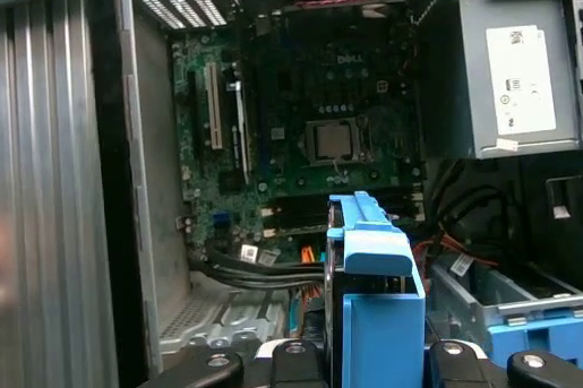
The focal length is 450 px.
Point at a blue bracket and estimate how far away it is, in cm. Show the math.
Pixel: (383, 324)
Opposite edges: (343, 300), (423, 293)
Apparent size = sqrt((423 - 343)^2 + (300 - 293)^2) = 80 px
Actual size ≈ 2.0 cm
Distance from the camera = focal length * actual size / apparent size = 450 * 2.0 / 80 = 11.2 cm
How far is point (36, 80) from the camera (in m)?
0.463
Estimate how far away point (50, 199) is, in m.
0.459
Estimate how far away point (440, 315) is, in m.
0.410
